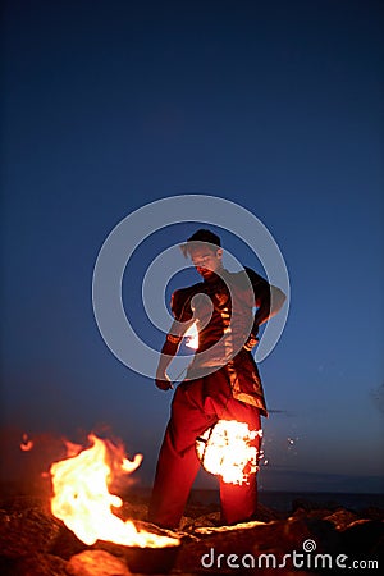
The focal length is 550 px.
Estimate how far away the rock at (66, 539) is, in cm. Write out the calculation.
Edges: (60, 523), (86, 548)
Physical size: about 26.9 cm
Apparent size = sqrt((86 - 60)^2 + (548 - 523)^2) = 36 px
Distance from the camera = focal length * physical size / apparent size = 550 * 26.9 / 36 = 411.0 cm
